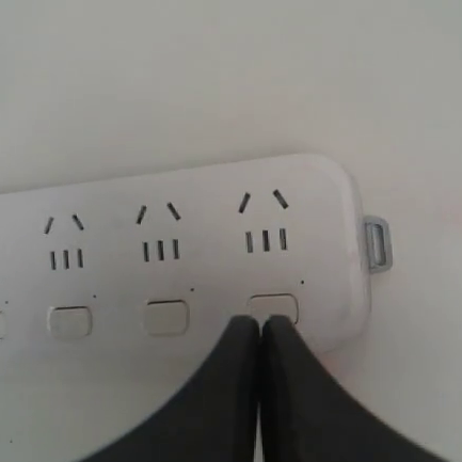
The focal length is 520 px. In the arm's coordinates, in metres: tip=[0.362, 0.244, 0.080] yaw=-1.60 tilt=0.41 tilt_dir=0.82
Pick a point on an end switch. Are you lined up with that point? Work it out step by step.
End switch: at (281, 304)
Going straight down, the gripper lands at: (312, 317)
Offset right in the picture ≈ -0.012 m
Offset up in the picture ≈ 0.003 m
Picture right, in the arm's axes = (cos(yaw), sin(yaw)) = (cos(-1.60), sin(-1.60)) = (-0.029, -1.000)
Picture up, in the arm's axes = (-sin(yaw), cos(yaw)) = (1.000, -0.029)
Move = offset right × picture right + offset up × picture up = -0.012 × (-0.029, -1.000) + 0.003 × (1.000, -0.029) = (0.003, 0.012) m
Goal = tip + move = (0.362, 0.244) + (0.003, 0.012) = (0.365, 0.256) m
Distance to move = √(0.003² + 0.012²) = 0.012 m
Lined up (within 0.02 m)? 0.012 < 0.02, so yes
